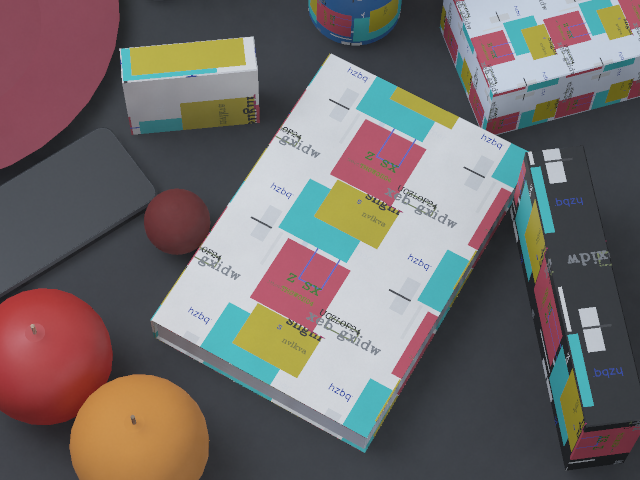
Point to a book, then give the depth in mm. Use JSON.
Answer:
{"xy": [342, 251], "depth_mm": 1050}

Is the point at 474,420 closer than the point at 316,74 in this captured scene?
Yes

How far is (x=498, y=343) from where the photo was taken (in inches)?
41.59

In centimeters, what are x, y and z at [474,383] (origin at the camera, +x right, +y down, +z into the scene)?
(9.8, 9.1, 104.4)

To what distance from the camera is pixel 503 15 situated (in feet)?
3.59

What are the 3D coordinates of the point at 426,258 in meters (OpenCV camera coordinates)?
(0.068, 0.012, 1.049)

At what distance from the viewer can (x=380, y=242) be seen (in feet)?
3.46

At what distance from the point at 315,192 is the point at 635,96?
239mm

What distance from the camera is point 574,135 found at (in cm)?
112.3

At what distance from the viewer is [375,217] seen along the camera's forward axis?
41.78 inches

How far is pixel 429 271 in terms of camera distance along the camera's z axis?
3.429ft

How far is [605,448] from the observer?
989 mm

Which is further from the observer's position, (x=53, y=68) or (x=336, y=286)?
(x=53, y=68)

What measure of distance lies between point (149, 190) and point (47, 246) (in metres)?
0.08

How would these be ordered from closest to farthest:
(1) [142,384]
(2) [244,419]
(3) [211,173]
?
(1) [142,384] → (2) [244,419] → (3) [211,173]

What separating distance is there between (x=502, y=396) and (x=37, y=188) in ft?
1.09

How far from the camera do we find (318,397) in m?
1.01

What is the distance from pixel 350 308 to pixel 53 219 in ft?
0.68
